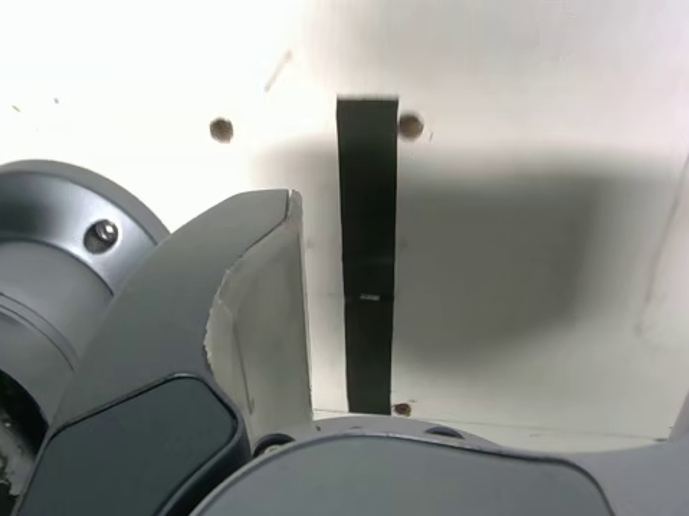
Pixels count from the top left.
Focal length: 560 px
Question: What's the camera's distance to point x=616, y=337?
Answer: 22.9 cm

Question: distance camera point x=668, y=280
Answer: 21.2 cm

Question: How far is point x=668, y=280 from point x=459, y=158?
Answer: 9.0 cm

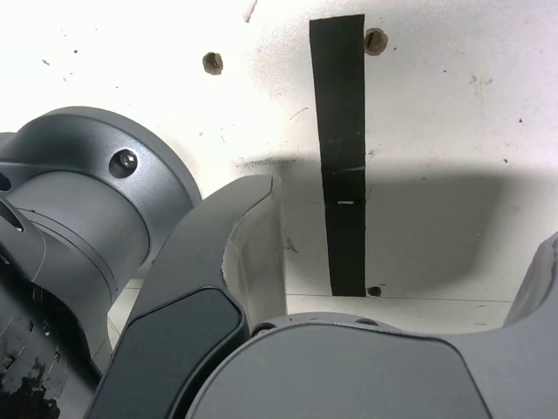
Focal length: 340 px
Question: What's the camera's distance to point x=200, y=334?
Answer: 6.6 cm

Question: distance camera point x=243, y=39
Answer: 13.3 cm

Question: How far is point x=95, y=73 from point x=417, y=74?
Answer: 13.6 cm

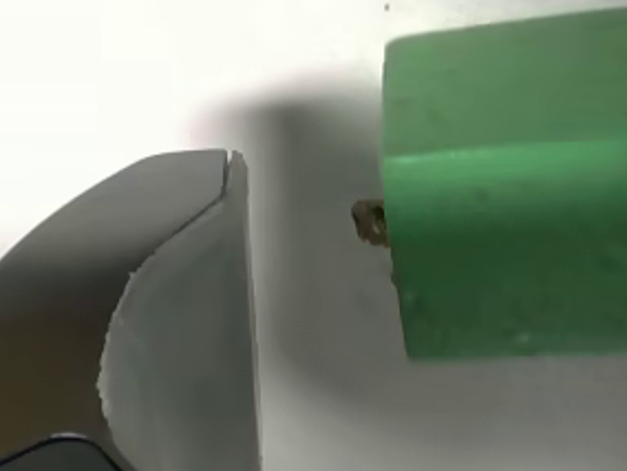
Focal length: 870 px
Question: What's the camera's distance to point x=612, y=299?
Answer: 12.2 cm

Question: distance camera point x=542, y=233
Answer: 11.6 cm

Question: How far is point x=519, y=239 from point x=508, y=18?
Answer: 4.8 cm

